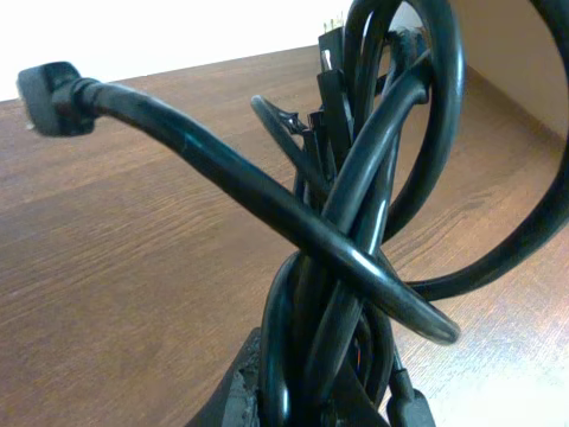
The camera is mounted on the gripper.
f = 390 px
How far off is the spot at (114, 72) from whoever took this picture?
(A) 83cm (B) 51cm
(B) 51cm
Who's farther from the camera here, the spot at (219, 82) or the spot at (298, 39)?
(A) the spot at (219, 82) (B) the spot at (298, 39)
(B) the spot at (298, 39)
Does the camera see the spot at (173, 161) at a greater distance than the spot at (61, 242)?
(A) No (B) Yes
(B) Yes
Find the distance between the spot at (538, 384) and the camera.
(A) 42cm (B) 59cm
(A) 42cm
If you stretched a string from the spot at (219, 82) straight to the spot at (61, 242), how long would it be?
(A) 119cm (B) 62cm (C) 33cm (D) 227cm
(C) 33cm
